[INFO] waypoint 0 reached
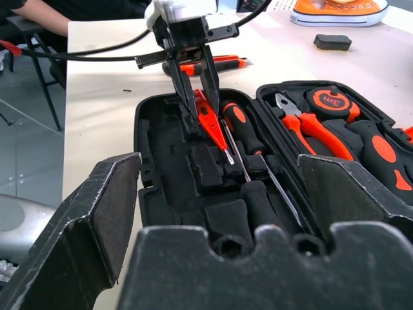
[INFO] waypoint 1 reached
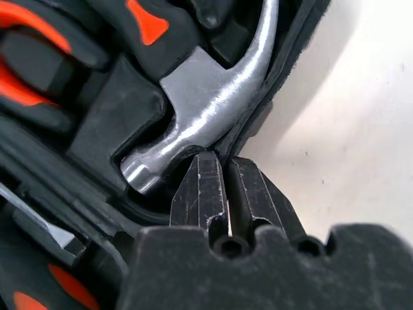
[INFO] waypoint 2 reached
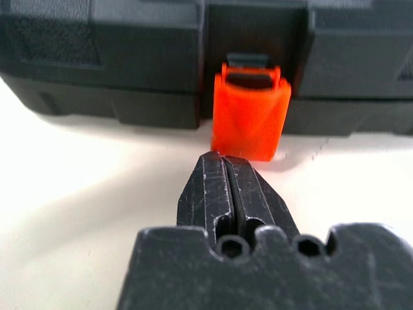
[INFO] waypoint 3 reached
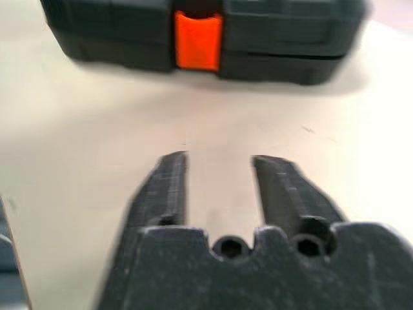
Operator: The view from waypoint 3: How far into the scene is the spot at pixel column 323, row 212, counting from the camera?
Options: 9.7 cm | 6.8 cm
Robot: 6.8 cm
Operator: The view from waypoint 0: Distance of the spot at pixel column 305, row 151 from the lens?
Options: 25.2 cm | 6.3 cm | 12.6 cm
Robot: 25.2 cm
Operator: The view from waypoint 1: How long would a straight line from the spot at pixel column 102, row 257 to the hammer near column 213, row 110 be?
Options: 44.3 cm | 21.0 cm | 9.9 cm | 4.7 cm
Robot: 9.9 cm
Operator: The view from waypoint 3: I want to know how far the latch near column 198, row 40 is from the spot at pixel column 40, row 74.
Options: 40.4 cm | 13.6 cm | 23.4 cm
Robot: 13.6 cm
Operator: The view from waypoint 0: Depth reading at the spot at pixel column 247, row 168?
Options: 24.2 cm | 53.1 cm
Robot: 24.2 cm
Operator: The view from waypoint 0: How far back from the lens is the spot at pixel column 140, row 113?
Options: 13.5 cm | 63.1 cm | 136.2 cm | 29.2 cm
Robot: 29.2 cm
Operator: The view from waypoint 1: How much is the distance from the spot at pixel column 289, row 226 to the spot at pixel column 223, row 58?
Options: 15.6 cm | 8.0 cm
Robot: 8.0 cm
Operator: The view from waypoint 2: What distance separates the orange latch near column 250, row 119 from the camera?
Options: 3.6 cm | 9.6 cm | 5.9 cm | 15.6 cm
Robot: 9.6 cm
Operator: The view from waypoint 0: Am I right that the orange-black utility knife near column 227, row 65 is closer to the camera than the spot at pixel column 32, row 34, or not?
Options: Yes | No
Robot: Yes
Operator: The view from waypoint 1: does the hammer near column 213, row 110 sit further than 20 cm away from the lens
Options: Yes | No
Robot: No
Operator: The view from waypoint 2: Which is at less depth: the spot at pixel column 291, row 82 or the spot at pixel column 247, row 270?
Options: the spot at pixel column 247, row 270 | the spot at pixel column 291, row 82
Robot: the spot at pixel column 247, row 270
